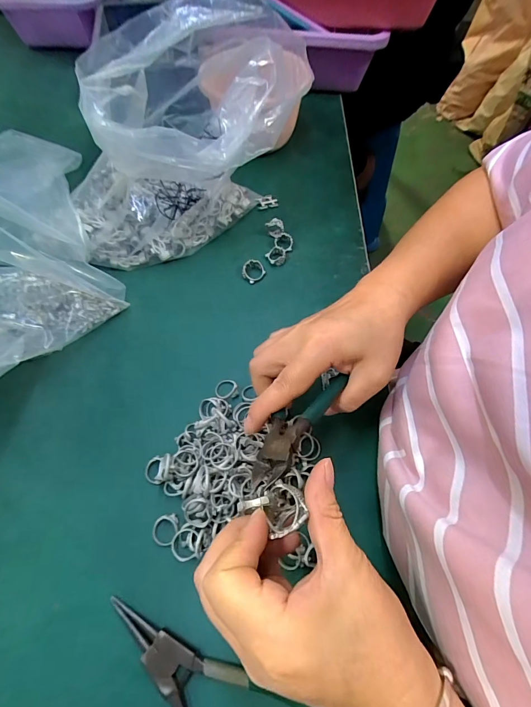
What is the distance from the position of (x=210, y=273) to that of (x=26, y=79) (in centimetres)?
61.5

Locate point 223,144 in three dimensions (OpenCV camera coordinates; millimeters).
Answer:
(-40, -199, 330)

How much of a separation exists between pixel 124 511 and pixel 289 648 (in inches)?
8.11

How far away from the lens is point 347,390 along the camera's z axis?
9.90 inches

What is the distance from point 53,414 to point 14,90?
65.5cm

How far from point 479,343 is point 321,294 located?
0.219m

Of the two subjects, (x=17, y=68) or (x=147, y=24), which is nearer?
(x=147, y=24)

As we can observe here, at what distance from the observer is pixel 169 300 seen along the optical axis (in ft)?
1.311

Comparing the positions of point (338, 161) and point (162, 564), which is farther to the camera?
point (338, 161)

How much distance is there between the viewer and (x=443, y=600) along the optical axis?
172 millimetres

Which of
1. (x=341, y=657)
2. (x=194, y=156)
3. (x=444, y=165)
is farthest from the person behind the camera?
(x=444, y=165)

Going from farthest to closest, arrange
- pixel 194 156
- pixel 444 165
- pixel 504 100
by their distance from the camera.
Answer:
pixel 444 165 > pixel 504 100 > pixel 194 156

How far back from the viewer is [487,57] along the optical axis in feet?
4.173

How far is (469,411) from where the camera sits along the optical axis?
209mm

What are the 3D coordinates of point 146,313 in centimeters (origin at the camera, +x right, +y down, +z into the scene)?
(-13.5, -4.5, 39.2)

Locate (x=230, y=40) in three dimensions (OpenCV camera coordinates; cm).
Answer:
(-3.9, -34.8, 38.6)

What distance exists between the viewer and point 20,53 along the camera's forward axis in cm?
70.6

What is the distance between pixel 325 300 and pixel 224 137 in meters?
0.197

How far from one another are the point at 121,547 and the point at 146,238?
327 millimetres

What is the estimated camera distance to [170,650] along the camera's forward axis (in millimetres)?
241

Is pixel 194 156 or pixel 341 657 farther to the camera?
pixel 194 156

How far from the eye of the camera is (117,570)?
10.67 inches

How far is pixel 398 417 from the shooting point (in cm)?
27.4
